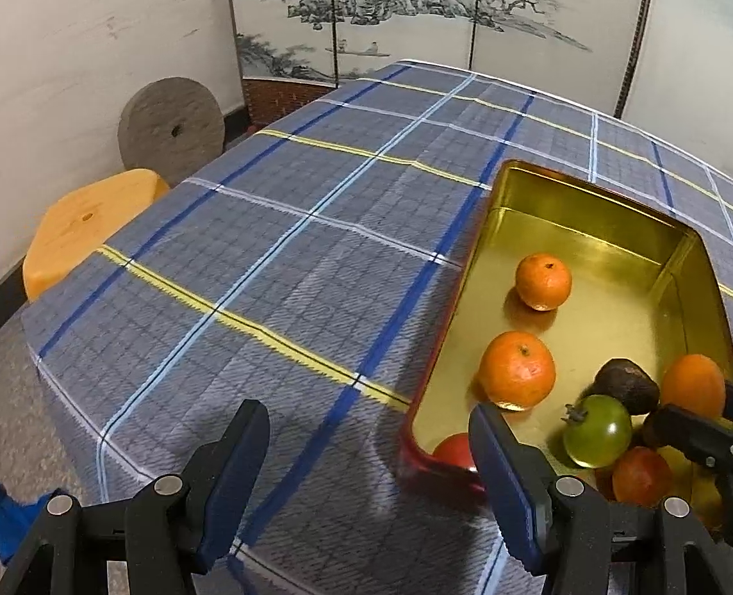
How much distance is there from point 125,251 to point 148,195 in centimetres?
41.7

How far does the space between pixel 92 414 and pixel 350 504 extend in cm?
16.0

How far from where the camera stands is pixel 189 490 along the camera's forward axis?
0.233 ft

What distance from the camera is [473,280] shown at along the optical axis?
0.830 ft

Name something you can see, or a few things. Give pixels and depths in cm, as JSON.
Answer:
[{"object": "checked cloth", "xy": [250, 281], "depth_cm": 25.6}]

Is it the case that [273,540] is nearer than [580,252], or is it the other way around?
[273,540]

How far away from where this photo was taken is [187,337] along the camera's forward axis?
22.5cm

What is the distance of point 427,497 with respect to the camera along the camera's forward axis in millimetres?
164

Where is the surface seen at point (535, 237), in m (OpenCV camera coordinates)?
(0.131, -0.047, 0.283)

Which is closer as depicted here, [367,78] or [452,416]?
[452,416]

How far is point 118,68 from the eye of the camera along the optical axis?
1.034 meters

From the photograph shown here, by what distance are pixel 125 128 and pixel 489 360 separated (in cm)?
146.4

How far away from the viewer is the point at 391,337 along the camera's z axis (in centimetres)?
22.6

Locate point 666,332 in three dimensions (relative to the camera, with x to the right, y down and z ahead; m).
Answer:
(0.217, 0.024, 0.224)

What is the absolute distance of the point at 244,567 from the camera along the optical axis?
13.7 centimetres

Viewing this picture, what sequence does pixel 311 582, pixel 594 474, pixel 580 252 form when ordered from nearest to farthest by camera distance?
pixel 311 582, pixel 594 474, pixel 580 252

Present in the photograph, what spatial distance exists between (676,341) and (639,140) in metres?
0.393

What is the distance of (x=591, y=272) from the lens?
10.25 inches
